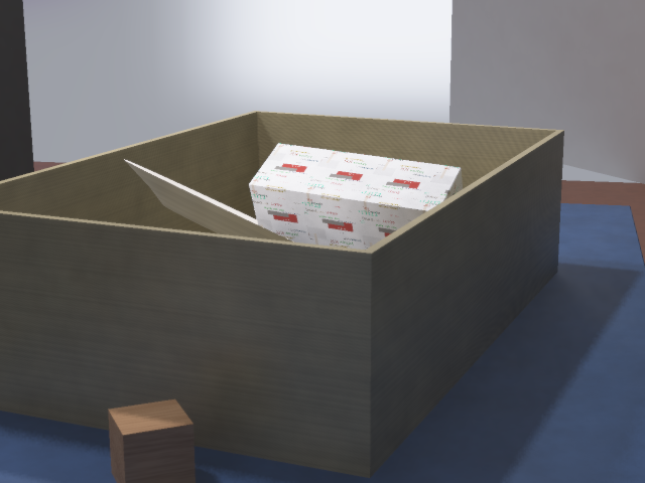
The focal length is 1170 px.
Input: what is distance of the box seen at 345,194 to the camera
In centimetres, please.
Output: 110.9cm
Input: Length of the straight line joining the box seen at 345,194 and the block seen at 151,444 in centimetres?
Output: 36.9cm
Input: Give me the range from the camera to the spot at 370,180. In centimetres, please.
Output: 112.1cm
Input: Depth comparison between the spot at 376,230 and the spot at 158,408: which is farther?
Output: the spot at 376,230
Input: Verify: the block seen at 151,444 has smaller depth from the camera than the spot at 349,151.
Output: yes
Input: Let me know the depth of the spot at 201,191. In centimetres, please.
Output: 138.3cm
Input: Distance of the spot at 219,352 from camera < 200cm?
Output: yes
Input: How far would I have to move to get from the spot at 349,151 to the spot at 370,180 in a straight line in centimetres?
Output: 33.8cm
